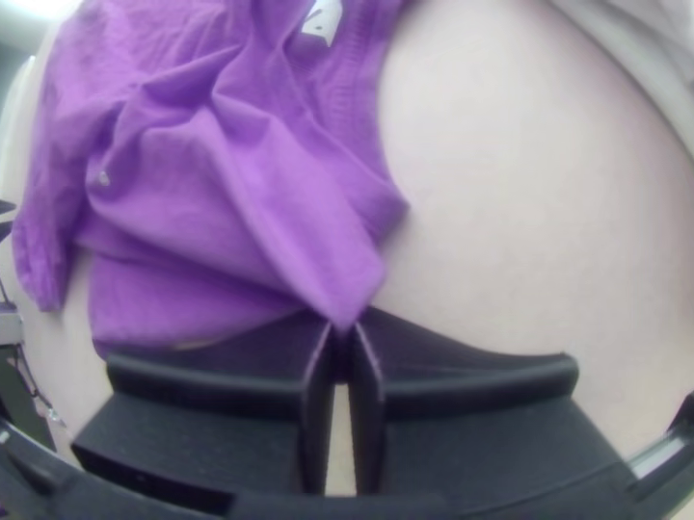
Input: i need the depth for point (507,332)
Measure in mm.
Output: 129 millimetres
Input: Compared with point (548,173), is point (280,344) farther from the camera? Answer yes or no.
Output: no
Input: At what distance from the camera does point (627,251) appear, in mm?
Output: 108 millimetres
Input: Please tell me the depth of point (578,127) as seen from the camera. Measure in mm.
Output: 113 millimetres
Input: distance camera point (558,286)
Measure in mm.
Output: 121 millimetres
